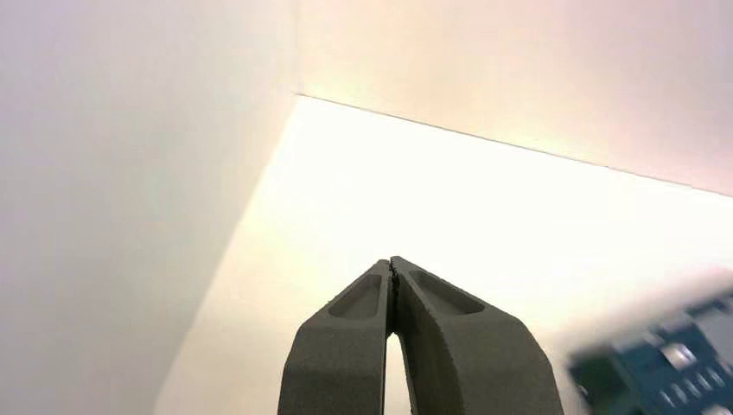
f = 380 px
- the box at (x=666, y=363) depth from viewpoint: 36.2 cm
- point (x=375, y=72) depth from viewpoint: 55.9 cm
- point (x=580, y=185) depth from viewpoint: 57.4 cm
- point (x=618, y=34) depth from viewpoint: 43.2 cm
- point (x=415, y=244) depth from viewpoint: 50.6 cm
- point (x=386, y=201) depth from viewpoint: 53.7 cm
